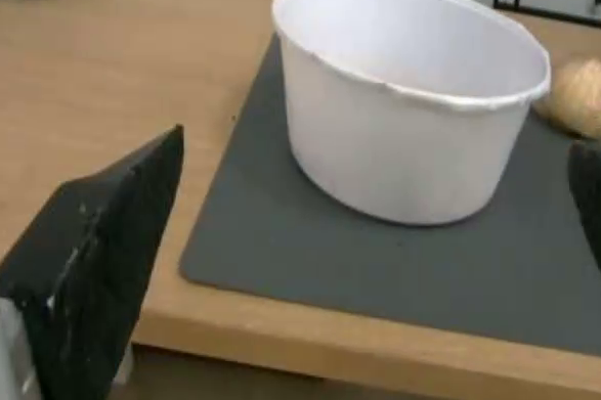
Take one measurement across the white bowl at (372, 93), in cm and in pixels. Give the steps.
True span ≈ 17.7 cm
Opposite edges: (282, 68), (517, 135)
Span in the image = √((517 - 282)² + (135 - 68)²) = 244 px
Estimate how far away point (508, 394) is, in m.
0.303
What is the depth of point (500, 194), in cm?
42.7
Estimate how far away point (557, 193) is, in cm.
44.1
